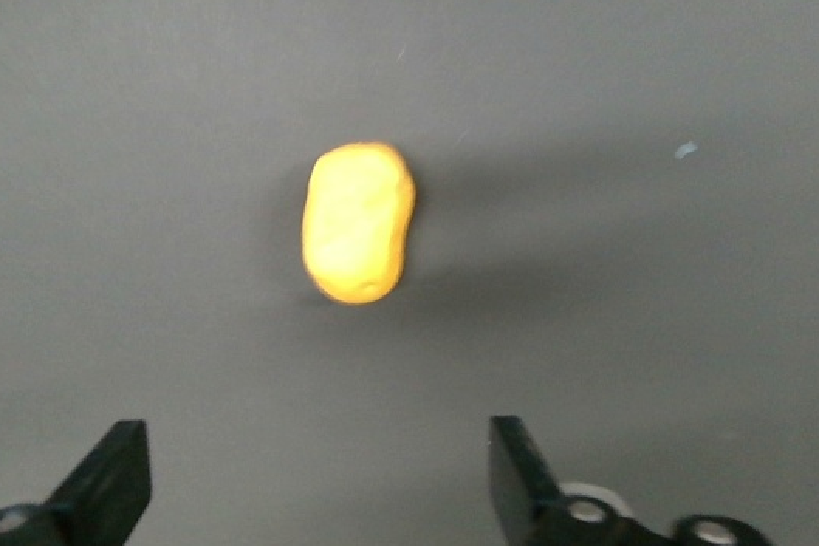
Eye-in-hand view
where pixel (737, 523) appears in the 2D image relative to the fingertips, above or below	below
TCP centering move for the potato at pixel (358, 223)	1 centimetre right / 5 centimetres up
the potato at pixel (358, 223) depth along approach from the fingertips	16 centimetres
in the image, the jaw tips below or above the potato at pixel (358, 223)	below
